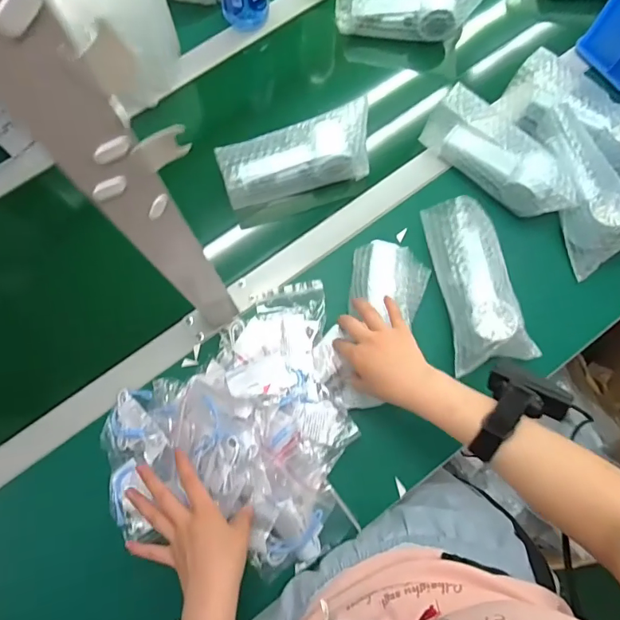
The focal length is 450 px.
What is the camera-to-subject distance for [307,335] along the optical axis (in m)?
0.558

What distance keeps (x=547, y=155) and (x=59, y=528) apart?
779 mm

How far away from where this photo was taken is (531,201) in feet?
1.918

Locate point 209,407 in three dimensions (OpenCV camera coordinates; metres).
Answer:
(-0.115, 0.112, 0.516)

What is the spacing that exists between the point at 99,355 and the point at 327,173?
0.426 meters

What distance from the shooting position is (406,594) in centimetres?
32.9

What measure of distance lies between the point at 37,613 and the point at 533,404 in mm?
609

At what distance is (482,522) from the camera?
461mm

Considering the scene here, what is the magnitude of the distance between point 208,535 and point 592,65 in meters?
0.808

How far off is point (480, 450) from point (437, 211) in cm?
28.9

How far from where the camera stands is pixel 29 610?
21.10 inches

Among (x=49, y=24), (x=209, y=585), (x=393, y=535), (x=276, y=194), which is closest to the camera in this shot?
(x=49, y=24)

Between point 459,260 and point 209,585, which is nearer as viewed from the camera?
point 209,585

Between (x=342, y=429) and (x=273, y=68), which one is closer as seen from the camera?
(x=342, y=429)

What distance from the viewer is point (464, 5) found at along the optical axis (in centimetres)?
65.0

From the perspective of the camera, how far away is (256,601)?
51.8 centimetres

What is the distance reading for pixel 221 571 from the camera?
404 mm

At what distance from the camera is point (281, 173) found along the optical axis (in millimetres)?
599

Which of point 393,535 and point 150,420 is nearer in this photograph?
point 393,535

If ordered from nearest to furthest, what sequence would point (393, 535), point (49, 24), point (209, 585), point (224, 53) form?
point (49, 24), point (209, 585), point (393, 535), point (224, 53)

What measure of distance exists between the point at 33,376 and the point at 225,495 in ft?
0.999

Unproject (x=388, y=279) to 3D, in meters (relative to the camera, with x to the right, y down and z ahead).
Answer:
(0.097, -0.038, 0.565)

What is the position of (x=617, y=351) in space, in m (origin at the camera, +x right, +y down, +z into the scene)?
(0.636, 0.085, 0.949)
